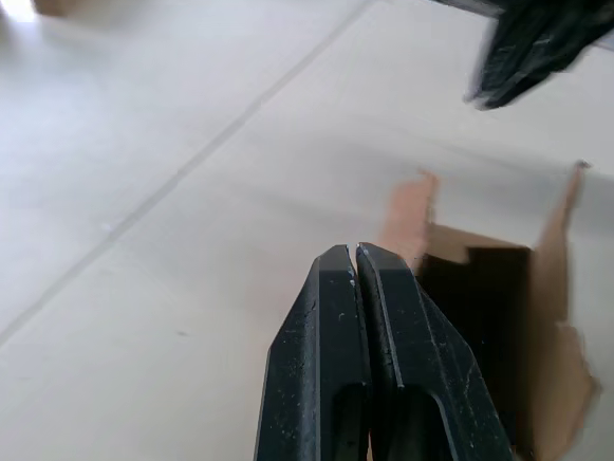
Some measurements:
Roughly how much farther back than the spot at (317, 316) is the spot at (108, 182)? 8.4 inches
What's the range from the camera to the spot at (110, 241)? 9.7 inches
What's the depth to the spot at (130, 174)? 11.2 inches
Let me know the depth of the spot at (584, 19). 6.4 inches
Looking at this photo, what's the depth of the spot at (119, 157)? 11.7 inches
how far away is the spot at (520, 81) from the camera in this shot 6.9 inches
